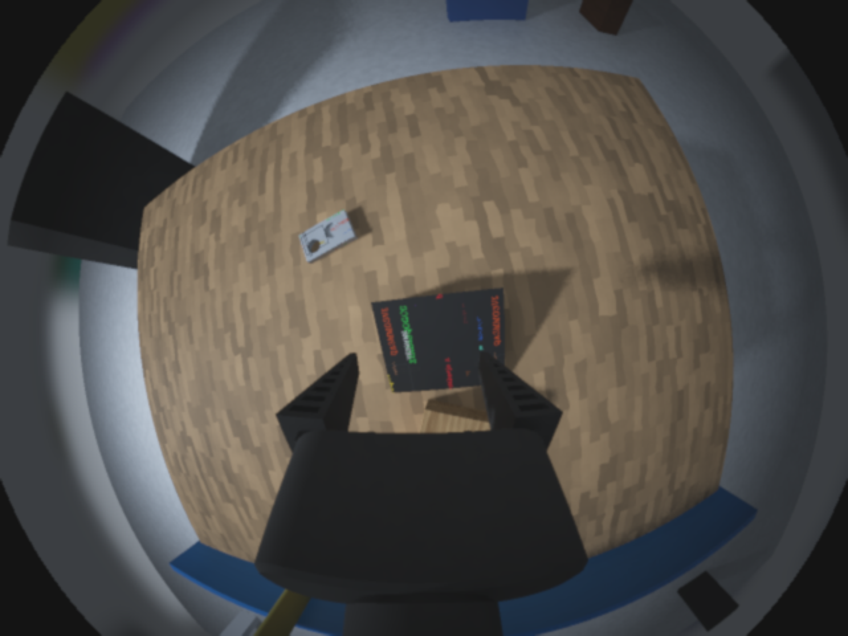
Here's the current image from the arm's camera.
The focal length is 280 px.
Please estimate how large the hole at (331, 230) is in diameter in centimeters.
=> 1.9
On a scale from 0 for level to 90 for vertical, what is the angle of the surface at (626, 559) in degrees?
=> 90
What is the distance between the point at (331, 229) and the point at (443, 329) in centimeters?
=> 17.3
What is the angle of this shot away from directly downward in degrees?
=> 6
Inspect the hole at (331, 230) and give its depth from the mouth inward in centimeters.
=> 0.3
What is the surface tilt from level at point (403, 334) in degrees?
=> 26
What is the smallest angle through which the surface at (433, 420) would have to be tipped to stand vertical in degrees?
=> 90
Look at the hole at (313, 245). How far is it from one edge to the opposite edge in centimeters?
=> 1.7
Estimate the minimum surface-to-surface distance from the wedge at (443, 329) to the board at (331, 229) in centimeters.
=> 8.4
